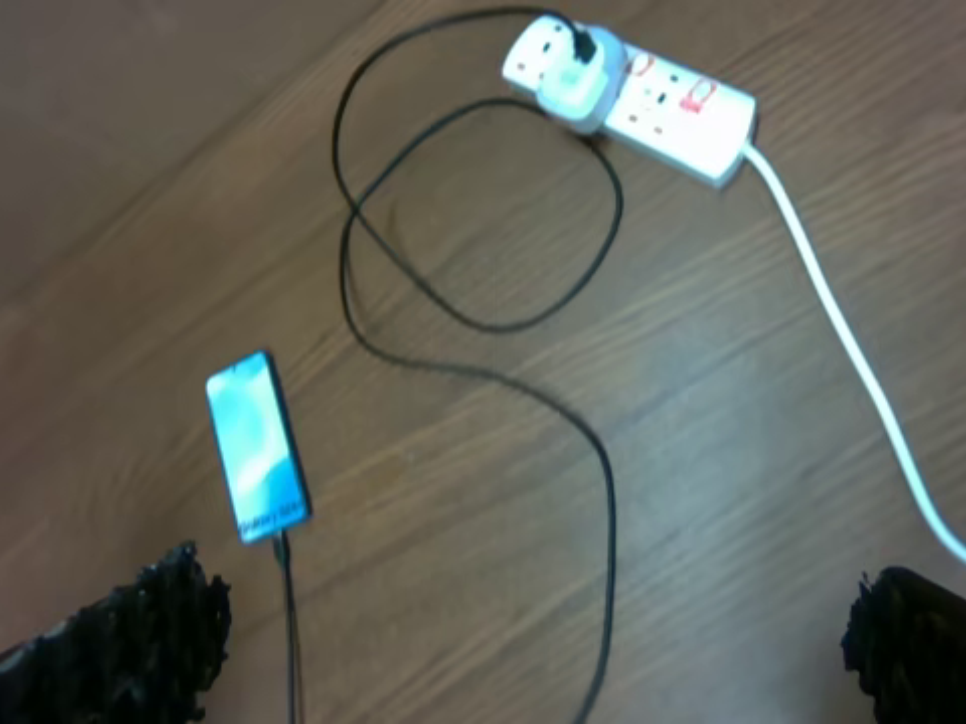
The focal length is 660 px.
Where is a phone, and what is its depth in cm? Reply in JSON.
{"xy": [244, 391], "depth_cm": 58.7}
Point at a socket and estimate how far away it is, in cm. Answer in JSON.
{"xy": [683, 117], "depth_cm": 47.2}
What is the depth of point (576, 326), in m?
0.50
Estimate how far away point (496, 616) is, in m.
0.49
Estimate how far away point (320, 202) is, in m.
0.60
